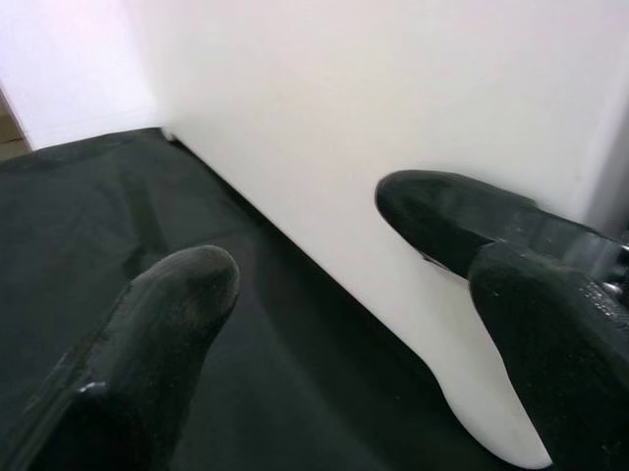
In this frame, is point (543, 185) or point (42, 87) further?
point (42, 87)

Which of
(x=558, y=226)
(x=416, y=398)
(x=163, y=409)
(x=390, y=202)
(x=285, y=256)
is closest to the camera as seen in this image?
(x=163, y=409)

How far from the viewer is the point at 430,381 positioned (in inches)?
8.00

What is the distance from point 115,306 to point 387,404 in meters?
0.162

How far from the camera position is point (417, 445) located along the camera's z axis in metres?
0.179

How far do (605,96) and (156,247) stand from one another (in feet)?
0.985

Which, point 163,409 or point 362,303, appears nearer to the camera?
point 163,409

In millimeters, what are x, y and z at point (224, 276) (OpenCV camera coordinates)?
(-21, 10, 90)

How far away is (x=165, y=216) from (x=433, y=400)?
272mm

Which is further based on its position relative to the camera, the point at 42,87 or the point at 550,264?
the point at 42,87

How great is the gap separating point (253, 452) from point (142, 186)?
0.312 metres

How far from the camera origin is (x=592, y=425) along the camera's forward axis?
0.201ft

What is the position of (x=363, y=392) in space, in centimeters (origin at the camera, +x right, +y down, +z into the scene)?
(2.2, 8.1, 20.2)

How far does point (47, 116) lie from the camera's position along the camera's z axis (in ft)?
1.615

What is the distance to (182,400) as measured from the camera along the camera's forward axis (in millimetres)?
72

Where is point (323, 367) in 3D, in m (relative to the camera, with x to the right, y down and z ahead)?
(0.003, 0.072, 0.215)

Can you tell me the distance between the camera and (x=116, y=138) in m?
0.521

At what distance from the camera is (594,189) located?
4.19 inches

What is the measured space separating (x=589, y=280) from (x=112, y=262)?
31.0 centimetres

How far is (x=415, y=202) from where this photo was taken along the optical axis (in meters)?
0.128

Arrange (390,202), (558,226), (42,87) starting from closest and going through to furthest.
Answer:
(558,226) < (390,202) < (42,87)

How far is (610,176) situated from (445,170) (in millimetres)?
50

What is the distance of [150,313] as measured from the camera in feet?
0.218
